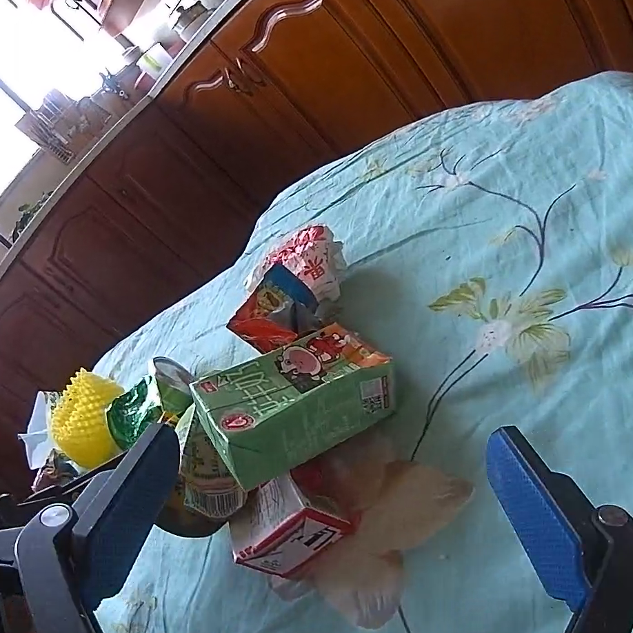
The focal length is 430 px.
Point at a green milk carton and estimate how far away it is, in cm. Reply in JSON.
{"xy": [292, 403], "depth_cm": 16.7}
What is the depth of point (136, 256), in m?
1.294
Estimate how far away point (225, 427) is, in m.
0.158
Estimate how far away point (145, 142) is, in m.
1.277
